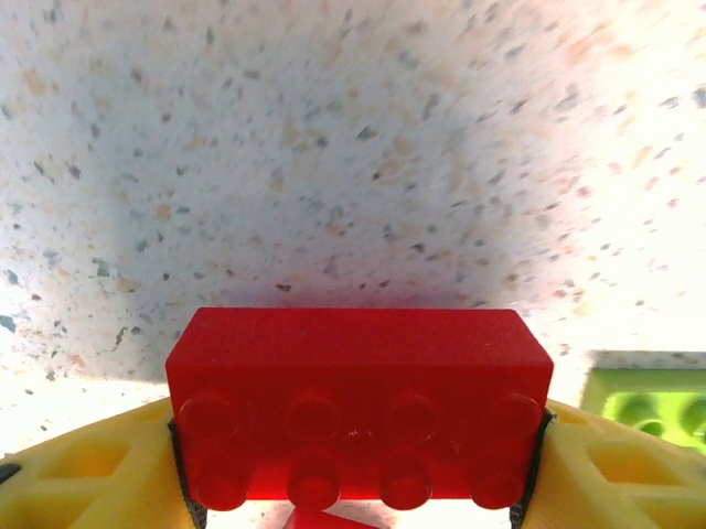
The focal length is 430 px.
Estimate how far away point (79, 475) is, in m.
0.071
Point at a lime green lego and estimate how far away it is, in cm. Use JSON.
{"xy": [660, 402], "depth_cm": 10.1}
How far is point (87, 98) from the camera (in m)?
0.080
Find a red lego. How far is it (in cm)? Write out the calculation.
Position in the image: (312, 407)
Opposite edges: (174, 409), (542, 409)
Size in pixels = 542 − 174 = 368 px
Physical size ≈ 6.4 cm
Distance from the camera = focal length × physical size / size in pixels = 430 × 6.4 / 368 = 7.5 cm
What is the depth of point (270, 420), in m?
0.075
